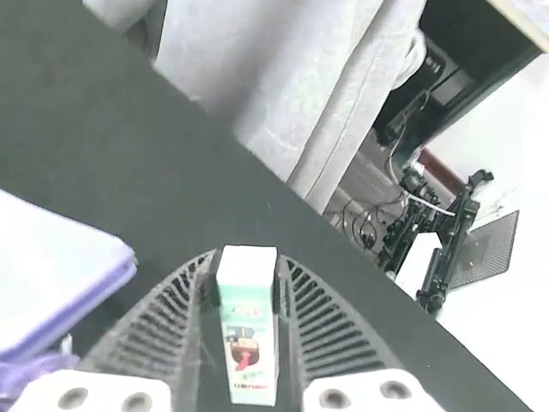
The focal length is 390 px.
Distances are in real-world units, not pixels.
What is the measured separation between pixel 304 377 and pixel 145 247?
0.969 feet

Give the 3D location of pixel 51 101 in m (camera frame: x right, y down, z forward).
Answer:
(-0.219, -0.101, 0.392)

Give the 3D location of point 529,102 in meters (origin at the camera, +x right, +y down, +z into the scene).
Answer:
(0.907, -0.349, 1.361)

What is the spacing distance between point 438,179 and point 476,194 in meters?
0.18

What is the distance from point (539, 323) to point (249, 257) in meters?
0.97

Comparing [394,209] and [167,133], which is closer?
[167,133]

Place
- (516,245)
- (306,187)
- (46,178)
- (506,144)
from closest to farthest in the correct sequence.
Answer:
(46,178)
(306,187)
(516,245)
(506,144)

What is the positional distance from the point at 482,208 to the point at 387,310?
1.21 metres

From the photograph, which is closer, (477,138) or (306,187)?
(306,187)

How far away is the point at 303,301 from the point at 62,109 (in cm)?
37.9

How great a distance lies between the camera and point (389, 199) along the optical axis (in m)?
1.56

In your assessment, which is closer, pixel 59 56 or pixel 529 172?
pixel 59 56

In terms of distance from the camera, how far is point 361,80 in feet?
1.80

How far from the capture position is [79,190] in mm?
358

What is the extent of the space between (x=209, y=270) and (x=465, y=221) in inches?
57.50

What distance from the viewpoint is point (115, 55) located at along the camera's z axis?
0.45 m

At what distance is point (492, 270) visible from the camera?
1.10 meters

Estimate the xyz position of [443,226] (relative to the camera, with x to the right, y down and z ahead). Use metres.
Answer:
(0.641, 0.088, 1.439)

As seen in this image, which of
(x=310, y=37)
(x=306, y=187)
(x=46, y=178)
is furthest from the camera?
(x=306, y=187)

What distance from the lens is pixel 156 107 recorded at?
0.43m

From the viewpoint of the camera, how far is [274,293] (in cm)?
12.5

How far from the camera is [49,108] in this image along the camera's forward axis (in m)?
0.39

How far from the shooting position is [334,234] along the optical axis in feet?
1.41
